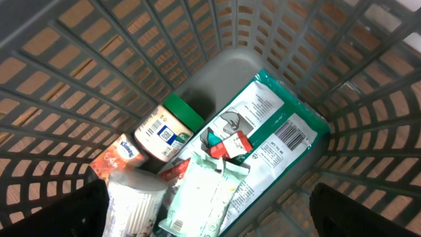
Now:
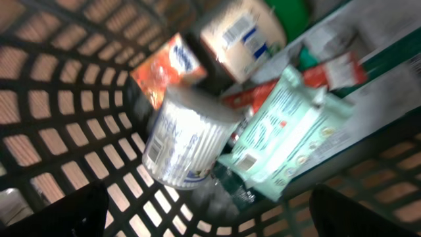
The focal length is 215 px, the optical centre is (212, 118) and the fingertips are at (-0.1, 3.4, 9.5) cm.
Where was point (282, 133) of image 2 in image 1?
[198, 194]
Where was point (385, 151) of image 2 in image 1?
[278, 198]
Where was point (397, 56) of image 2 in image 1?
[268, 130]
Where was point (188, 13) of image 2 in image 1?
[128, 120]
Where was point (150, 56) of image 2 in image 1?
[104, 150]
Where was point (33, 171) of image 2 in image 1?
out of view
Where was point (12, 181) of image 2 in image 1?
out of view
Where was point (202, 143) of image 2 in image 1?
[135, 209]
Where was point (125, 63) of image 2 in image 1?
[85, 158]
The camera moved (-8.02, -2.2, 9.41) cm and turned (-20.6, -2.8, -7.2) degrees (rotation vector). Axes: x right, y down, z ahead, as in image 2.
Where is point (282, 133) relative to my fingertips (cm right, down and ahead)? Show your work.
In image 1: (198, 194)
Lens distortion: small
Without the rotation = (198, 194) rotated by (20.6, 2.8, 7.2) degrees = (205, 112)
Disparity in x = 205 - 282 = -77 px
Pixels from centre = 205 - 212 = -7 px
Depth = (focal length * move right - pixels from centre * move ahead) / disparity = (215 * (-8.02) - (-7) * 9.41) / (-77) = (-1724.3 - (-65.87)) / (-77) = -1658.43 / (-77) = 21.5 cm
Right of the camera = (x - centre x) * depth / focal length = (282 - 212) * 21.5 / 215 = 7.0 cm
Down from the camera = (y - centre y) * depth / focal length = (133 - 118) * 21.5 / 215 = 1.5 cm
From the fingertips = (right, down, depth) - fingertips = (7.0, 1.5, 21.5) - (-0.1, 3.4, 9.5) = (7.1, -1.9, 12.0) cm
Between the fingers? no
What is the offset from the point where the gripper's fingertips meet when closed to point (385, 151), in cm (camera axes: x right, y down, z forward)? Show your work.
In image 1: (278, 198)
Lens distortion: small
Without the rotation = (278, 198) rotated by (20.6, 2.8, 7.2) degrees = (279, 126)
Disparity in x = 279 - 385 = -106 px
Pixels from centre = 279 - 212 = 67 px
Depth = (focal length * move right - pixels from centre * move ahead) / disparity = (215 * (-8.02) - 67 * 9.41) / (-106) = (-1724.3 - 630.47) / (-106) = -2354.77 / (-106) = 22.2 cm
Right of the camera: about 18.2 cm
Down from the camera: about 3.5 cm
From the fingertips = (right, down, depth) - fingertips = (18.2, 3.5, 22.2) - (-0.1, 3.4, 9.5) = (18.3, 0.1, 12.7) cm
Between the fingers? no
